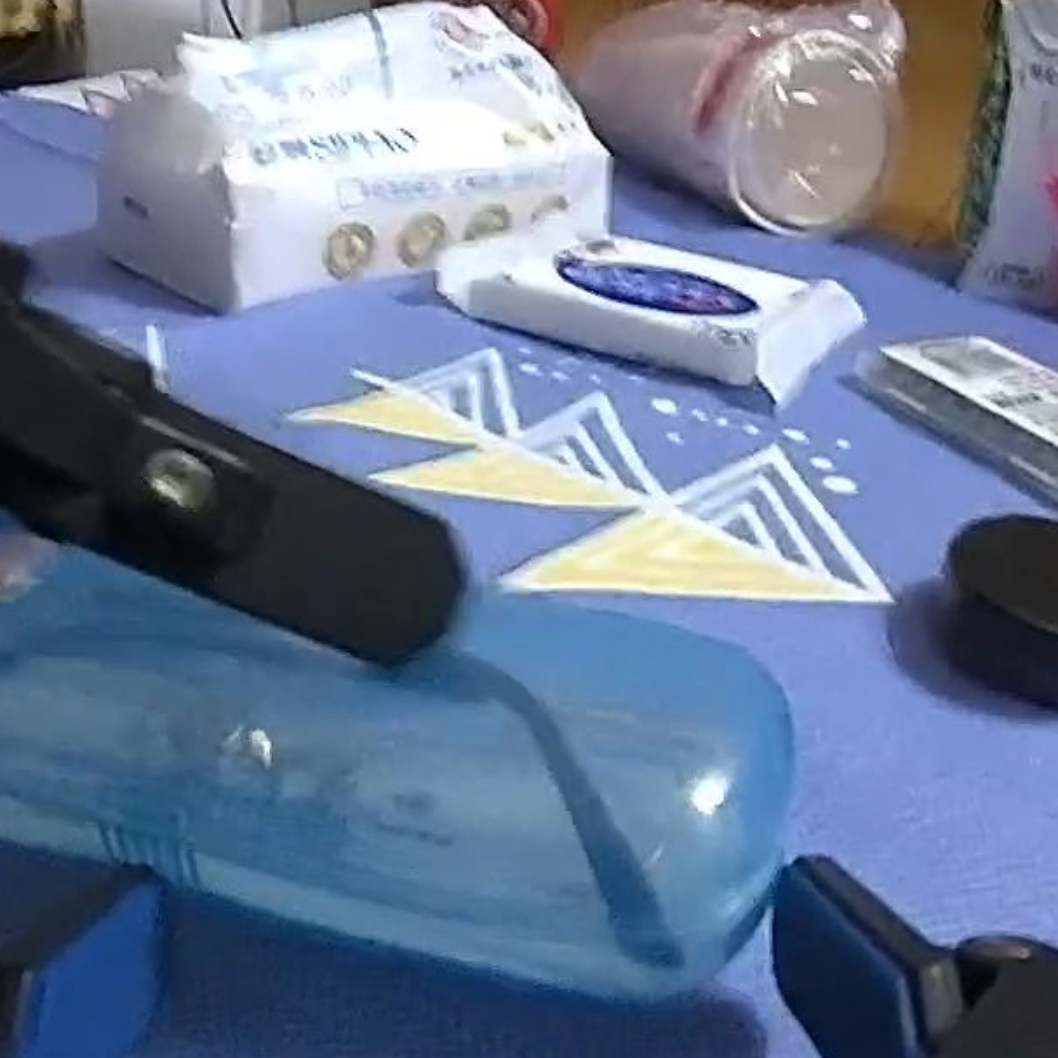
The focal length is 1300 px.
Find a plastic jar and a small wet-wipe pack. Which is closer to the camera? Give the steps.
Plastic jar: at (747, 105), depth ≈ 45.2 cm
Small wet-wipe pack: at (651, 305), depth ≈ 33.9 cm
Comparison: 33.9 < 45.2
Closer: small wet-wipe pack
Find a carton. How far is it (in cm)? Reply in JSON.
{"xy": [1034, 131], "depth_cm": 41.4}
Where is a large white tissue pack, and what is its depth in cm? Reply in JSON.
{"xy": [355, 148], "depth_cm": 35.8}
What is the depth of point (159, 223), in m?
0.368
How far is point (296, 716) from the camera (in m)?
0.137
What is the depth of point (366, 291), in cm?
37.2
